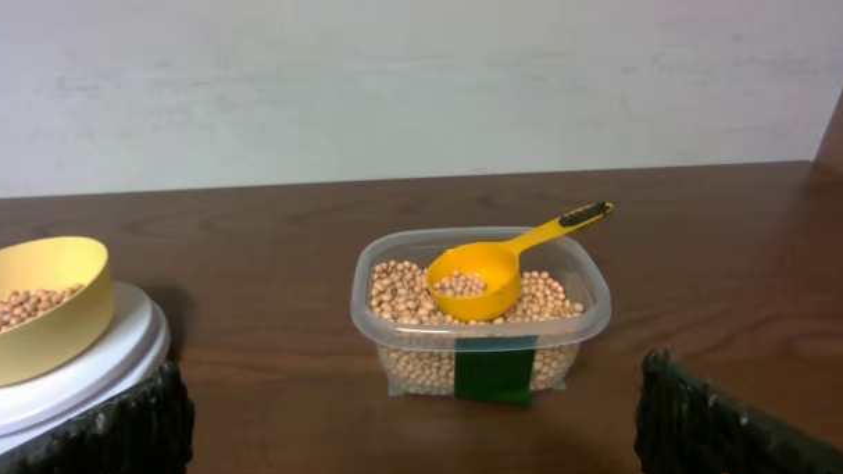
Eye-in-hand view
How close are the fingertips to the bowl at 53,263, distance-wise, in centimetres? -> 35.4 cm.
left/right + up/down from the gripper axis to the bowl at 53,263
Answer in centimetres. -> 26.3 cm left / 7.7 cm down.
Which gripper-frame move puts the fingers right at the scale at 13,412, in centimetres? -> 23.1 cm left / 12.5 cm down / 12.4 cm forward.
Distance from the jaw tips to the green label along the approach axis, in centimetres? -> 14.6 cm.
